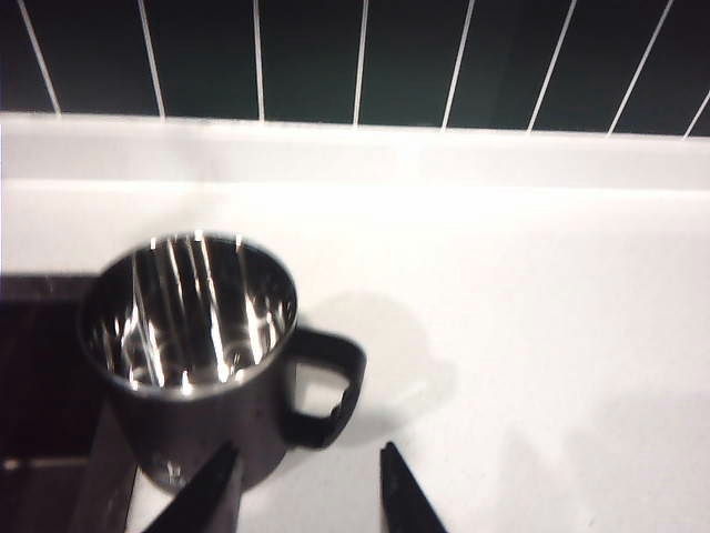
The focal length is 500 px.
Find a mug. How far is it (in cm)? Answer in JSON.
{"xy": [193, 339], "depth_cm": 25.1}
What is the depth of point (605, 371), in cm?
33.5
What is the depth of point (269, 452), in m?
0.25
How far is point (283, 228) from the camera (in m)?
0.41
